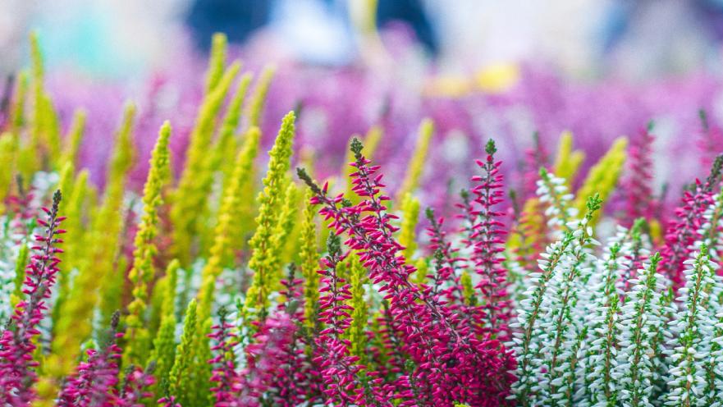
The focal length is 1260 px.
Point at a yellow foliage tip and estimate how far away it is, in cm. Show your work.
Location: (147, 245)
Edge pixels: (131, 359), (164, 121)
Size in pixels = √((164 - 131)² + (359 - 121)²) = 240 px
Physical size ≈ 9.5 cm
Depth = focal length × physical size / size in pixels = 1260 × 9.5 / 240 = 49.9 cm
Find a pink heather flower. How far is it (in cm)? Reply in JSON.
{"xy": [427, 372], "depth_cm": 45.0}
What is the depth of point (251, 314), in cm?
46.9
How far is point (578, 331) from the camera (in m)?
0.439
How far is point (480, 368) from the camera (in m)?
0.446
